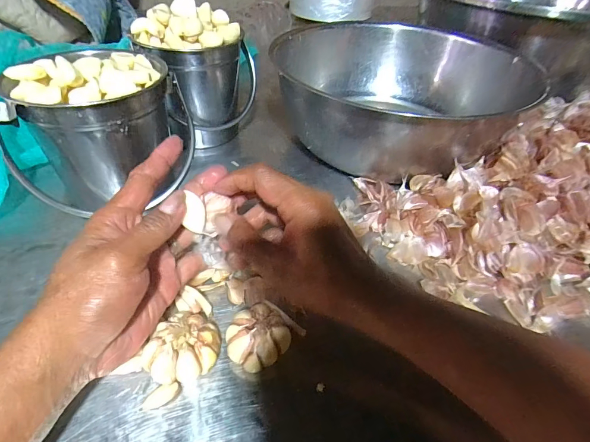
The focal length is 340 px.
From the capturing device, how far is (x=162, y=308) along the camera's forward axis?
9.42 inches

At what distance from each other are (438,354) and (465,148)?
25.0cm

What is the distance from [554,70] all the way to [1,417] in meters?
0.778

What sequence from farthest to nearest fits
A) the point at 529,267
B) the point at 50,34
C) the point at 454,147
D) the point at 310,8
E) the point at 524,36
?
the point at 310,8
the point at 50,34
the point at 524,36
the point at 454,147
the point at 529,267

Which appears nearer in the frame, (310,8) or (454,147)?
(454,147)

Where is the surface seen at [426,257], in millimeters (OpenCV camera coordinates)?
(126, 35, 324)

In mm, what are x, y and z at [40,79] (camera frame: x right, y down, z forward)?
(-204, -114, 272)

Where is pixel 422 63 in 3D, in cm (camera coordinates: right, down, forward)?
(21.0, -26.0, 55.7)

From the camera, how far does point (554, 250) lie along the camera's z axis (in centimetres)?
34.1

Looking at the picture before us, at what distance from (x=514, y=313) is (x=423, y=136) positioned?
0.195m

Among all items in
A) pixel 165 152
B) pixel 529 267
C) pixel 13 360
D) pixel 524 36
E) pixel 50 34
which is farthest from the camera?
pixel 50 34

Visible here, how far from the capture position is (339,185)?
420 millimetres

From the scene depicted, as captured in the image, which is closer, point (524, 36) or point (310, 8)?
point (524, 36)

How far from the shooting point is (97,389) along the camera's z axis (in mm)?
238

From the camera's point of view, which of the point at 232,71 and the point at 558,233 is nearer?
the point at 558,233

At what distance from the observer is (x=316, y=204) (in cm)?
22.5

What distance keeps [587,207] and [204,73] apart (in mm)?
431

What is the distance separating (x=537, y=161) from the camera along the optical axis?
0.370m

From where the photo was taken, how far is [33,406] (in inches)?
6.97

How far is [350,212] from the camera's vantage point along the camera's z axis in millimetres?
371

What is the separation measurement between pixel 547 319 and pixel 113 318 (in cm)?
32.9

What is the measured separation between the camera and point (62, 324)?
182 mm

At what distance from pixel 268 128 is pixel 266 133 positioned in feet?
0.050
